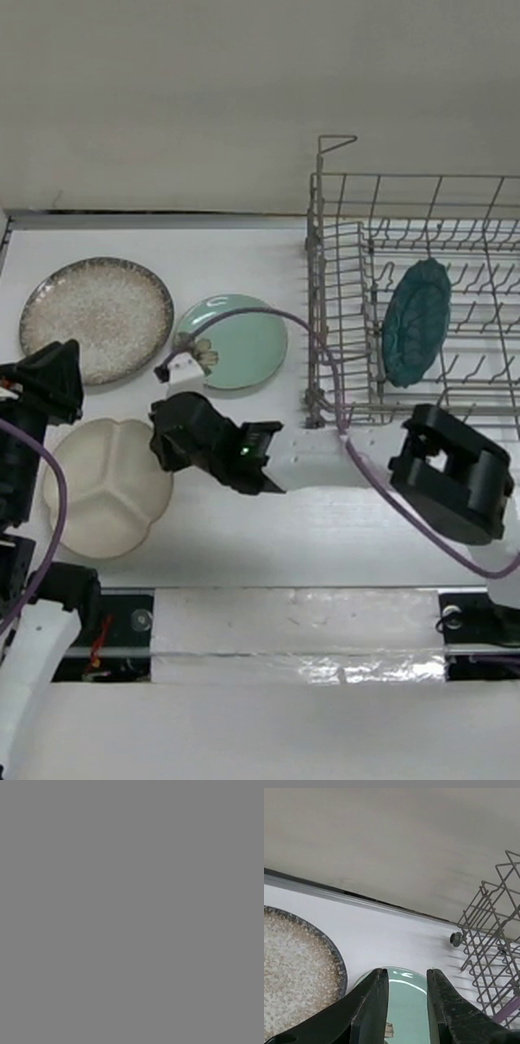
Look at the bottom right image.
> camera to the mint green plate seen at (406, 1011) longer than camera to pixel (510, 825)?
No.
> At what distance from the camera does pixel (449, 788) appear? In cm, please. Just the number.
65.6
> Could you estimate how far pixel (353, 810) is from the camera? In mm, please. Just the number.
670
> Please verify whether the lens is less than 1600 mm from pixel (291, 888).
Yes.
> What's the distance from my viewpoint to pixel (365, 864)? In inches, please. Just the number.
29.4
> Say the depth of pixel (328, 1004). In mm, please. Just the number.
528
